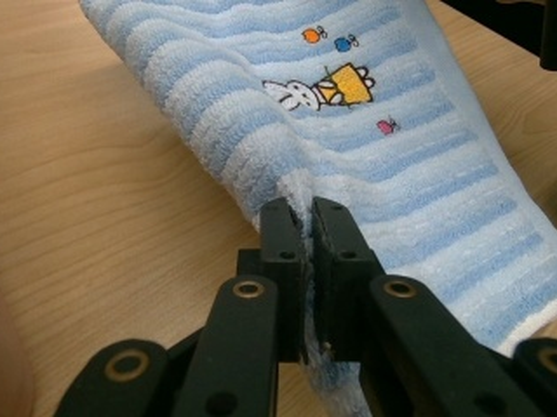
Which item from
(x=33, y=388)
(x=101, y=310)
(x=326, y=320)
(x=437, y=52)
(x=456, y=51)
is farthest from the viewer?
(x=456, y=51)

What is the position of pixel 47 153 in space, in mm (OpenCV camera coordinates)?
(-116, -27, 182)

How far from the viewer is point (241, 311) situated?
0.064 metres

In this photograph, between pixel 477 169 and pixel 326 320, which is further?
pixel 477 169

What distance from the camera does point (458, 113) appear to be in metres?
0.193

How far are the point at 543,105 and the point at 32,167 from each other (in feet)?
1.142

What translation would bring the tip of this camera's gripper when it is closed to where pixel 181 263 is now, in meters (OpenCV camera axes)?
(-0.047, 0.017, 0.048)

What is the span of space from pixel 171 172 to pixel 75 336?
87 mm

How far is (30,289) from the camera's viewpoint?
14.1 centimetres

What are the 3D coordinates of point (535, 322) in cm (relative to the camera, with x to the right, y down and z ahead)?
(10.3, 4.6, 15.6)

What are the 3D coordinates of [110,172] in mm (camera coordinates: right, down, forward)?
(-83, -18, 182)

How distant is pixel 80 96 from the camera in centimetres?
21.0

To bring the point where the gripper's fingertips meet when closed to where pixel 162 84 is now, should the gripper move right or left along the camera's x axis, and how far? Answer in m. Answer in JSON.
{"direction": "left", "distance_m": 0.045}

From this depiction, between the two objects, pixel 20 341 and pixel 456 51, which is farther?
pixel 456 51

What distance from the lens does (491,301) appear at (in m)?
0.160

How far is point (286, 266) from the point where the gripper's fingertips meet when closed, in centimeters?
3.5

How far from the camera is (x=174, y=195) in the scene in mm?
181

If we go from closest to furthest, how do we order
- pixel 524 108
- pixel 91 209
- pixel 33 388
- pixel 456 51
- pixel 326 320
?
pixel 326 320 < pixel 33 388 < pixel 91 209 < pixel 524 108 < pixel 456 51

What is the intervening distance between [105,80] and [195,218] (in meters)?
0.115

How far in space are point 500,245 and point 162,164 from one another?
0.164 m

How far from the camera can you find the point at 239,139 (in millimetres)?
119

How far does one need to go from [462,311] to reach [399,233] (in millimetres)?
39

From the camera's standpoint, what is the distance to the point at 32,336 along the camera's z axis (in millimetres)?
132

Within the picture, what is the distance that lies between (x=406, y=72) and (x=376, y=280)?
6.13 inches

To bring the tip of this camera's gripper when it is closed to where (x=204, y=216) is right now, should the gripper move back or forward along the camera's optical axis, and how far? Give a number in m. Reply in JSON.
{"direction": "forward", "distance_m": 0.064}

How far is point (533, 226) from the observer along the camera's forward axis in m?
0.178

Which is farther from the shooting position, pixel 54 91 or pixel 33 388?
pixel 54 91
